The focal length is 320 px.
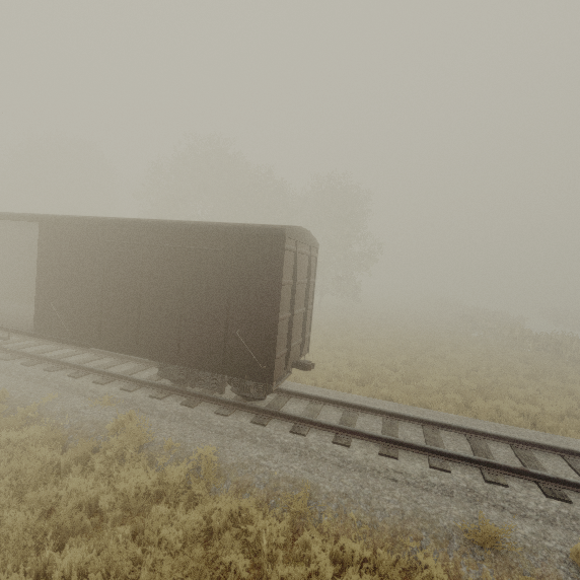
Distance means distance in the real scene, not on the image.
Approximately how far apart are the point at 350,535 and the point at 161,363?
6.34 m

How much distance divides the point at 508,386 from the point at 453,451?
869 centimetres

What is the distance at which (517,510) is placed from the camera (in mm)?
6019

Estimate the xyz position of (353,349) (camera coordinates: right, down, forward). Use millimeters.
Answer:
(3565, 3300, 18284)

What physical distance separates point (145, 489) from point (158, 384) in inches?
151

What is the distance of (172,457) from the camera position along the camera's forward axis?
6.97m

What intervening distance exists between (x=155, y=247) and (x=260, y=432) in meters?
5.39

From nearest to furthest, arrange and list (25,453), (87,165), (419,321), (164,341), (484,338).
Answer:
(25,453) → (164,341) → (484,338) → (419,321) → (87,165)

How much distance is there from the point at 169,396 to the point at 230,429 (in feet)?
7.88

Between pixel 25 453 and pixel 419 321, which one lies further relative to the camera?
pixel 419 321

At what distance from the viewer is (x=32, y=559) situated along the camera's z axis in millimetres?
4445

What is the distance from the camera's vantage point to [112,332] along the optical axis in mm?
9146

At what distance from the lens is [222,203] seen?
3170 centimetres

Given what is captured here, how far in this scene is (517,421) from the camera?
1037cm

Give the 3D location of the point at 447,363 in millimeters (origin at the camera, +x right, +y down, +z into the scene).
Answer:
(8369, 3871, 17281)

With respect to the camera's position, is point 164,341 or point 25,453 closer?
point 25,453

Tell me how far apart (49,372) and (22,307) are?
536cm

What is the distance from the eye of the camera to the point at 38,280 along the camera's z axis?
32.6 feet

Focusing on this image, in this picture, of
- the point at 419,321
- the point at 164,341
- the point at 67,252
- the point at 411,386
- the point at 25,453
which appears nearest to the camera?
the point at 25,453

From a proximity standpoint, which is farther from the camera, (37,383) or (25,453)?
(37,383)

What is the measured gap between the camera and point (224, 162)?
30355mm

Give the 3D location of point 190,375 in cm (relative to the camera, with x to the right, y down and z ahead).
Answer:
(-289, 247, 948)
